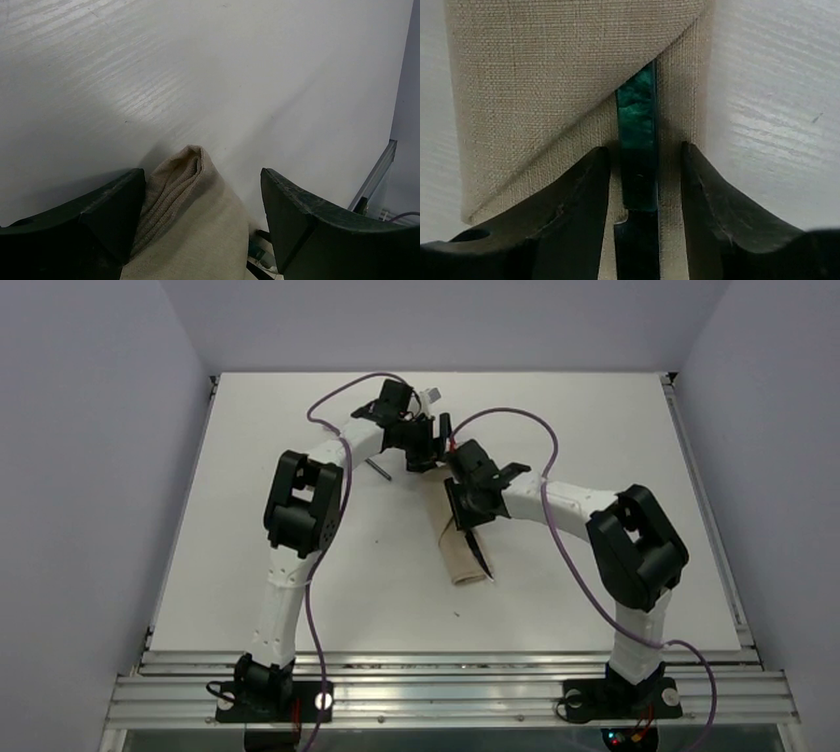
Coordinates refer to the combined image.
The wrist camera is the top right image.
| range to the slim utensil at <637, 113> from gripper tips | 1.7 centimetres |
